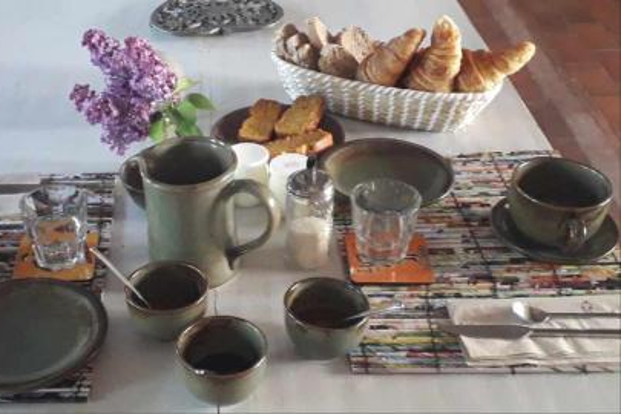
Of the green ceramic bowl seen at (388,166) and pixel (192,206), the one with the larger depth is the green ceramic bowl seen at (388,166).
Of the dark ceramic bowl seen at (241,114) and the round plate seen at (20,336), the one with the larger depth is the dark ceramic bowl.
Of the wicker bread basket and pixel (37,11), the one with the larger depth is pixel (37,11).
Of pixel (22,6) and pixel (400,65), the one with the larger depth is pixel (22,6).
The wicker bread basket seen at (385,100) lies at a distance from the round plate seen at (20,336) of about 69cm.
